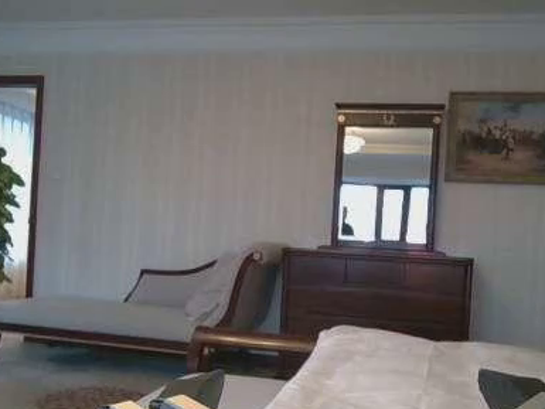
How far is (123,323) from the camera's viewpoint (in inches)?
133.97

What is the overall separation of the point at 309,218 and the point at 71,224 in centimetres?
181.8

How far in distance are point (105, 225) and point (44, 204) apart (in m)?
0.530

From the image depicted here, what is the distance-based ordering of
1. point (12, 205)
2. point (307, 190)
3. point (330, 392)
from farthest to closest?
1. point (12, 205)
2. point (307, 190)
3. point (330, 392)

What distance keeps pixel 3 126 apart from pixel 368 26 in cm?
300.6

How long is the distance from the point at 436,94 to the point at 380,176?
661 millimetres

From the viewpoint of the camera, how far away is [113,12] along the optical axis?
4151 millimetres

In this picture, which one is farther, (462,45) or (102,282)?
(102,282)

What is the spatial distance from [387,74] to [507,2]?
855 mm

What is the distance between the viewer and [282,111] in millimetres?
3986

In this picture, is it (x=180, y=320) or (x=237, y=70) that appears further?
(x=237, y=70)

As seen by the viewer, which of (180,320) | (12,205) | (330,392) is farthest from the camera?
(12,205)

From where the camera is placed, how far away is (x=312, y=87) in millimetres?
3944

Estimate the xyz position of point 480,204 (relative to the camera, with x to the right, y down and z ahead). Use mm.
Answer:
(1373, -3, 3592)

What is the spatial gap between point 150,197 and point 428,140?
201.8 cm

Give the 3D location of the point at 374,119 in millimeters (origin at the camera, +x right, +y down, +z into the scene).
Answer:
(689, -568, 3766)

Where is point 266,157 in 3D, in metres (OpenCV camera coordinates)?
(-0.032, -0.324, 3.992)

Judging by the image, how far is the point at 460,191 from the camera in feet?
11.920

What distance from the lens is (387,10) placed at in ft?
12.088

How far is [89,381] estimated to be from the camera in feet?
10.732

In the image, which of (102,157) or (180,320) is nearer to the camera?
(180,320)

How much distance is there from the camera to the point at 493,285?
3.530 metres

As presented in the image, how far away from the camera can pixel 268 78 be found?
158.61 inches
